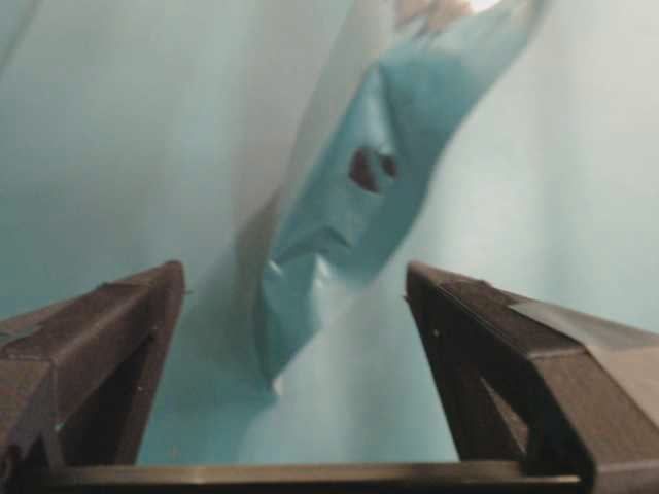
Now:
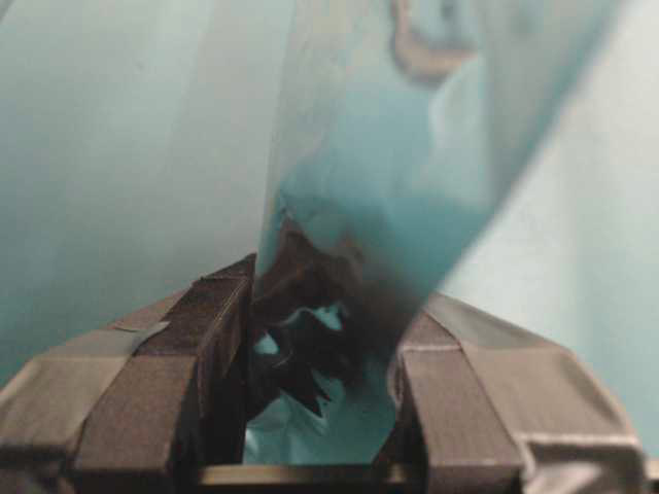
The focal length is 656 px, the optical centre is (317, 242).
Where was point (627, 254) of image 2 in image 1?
[582, 226]
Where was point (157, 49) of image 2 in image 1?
[229, 47]
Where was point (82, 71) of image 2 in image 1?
[172, 59]
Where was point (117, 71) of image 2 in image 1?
[199, 61]
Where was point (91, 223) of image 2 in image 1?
[180, 169]
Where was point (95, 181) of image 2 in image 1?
[183, 140]
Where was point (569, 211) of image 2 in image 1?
[540, 191]
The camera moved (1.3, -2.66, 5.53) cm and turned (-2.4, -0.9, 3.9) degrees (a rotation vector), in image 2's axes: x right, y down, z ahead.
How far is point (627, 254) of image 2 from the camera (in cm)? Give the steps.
Match in image 1: (582, 226)
Lens distortion: small
Corrected for the turn = (582, 226) rotated by (2.4, 0.9, -3.9) degrees = (592, 180)
Parallax in y = 180 - 254 = -74 px
Pixels from centre = 180 - 242 = -62 px
Depth = (focal length * move down - pixels from centre * move ahead) / parallax = (656 * (-2.66) - (-62) * 5.53) / (-74) = (-1744.96 - (-342.86)) / (-74) = -1402.1 / (-74) = 18.9 cm
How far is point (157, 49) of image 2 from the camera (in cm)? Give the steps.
Match in image 1: (229, 47)
Lens distortion: small
Corrected for the turn = (229, 47) rotated by (2.4, 0.9, -3.9) degrees = (224, 23)
Parallax in x = 224 - 157 = 67 px
Pixels from centre = 224 - 317 = -93 px
Depth = (focal length * move right - pixels from centre * move ahead) / parallax = (656 * 1.3 - (-93) * 5.53) / 67 = (852.8 - (-514.29)) / 67 = 1367.09 / 67 = 20.4 cm
